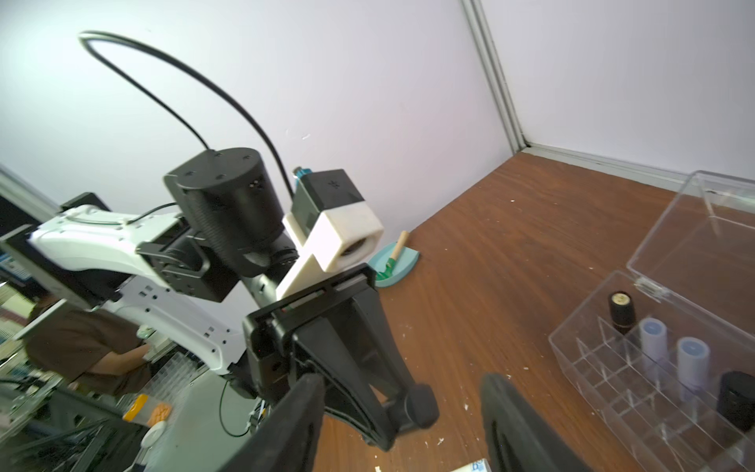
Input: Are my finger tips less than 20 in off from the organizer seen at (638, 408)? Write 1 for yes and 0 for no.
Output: 1
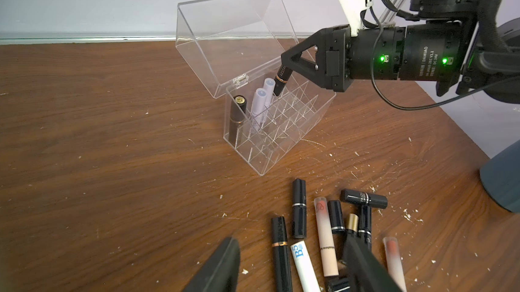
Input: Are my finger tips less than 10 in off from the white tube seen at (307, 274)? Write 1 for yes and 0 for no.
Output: 1
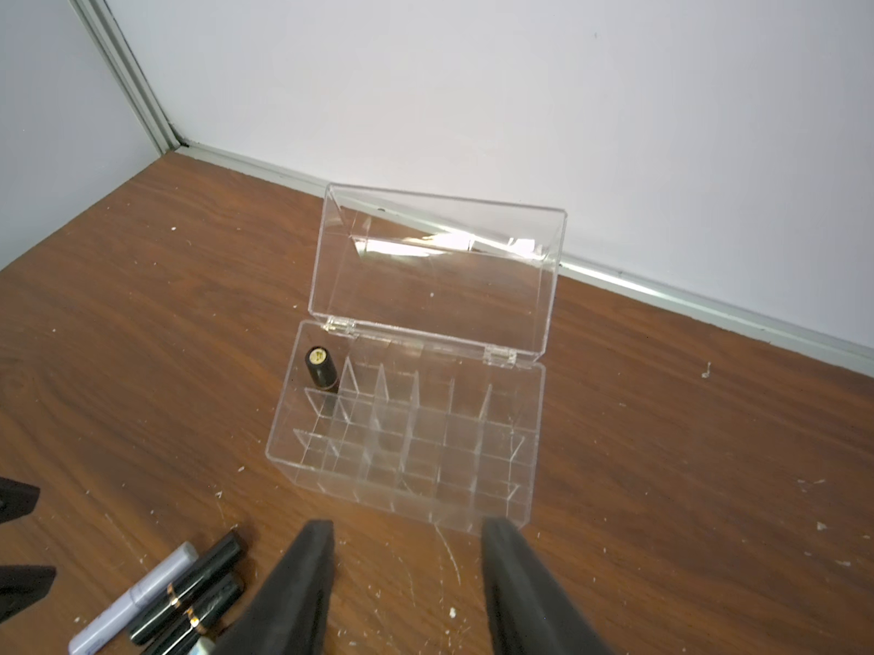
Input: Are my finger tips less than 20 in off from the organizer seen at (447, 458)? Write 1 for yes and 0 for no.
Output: 1
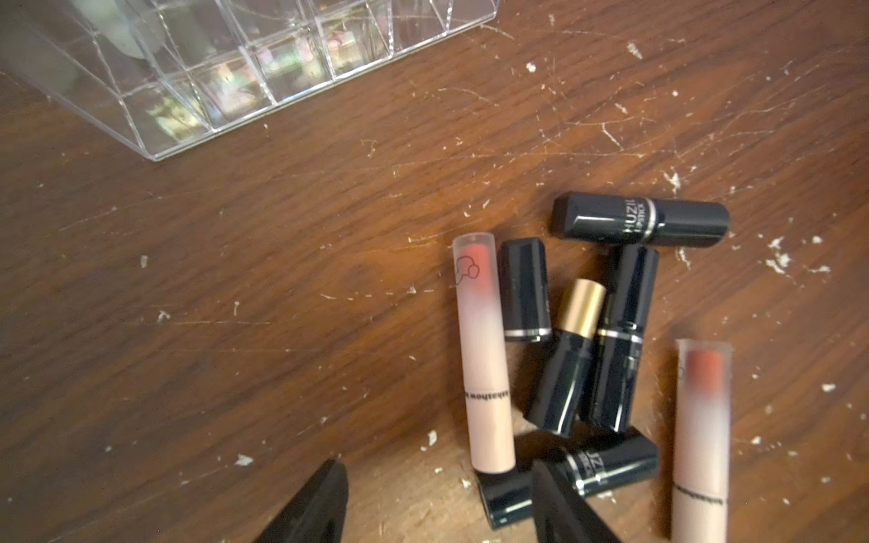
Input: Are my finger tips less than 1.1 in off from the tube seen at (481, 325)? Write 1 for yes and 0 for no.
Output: 0
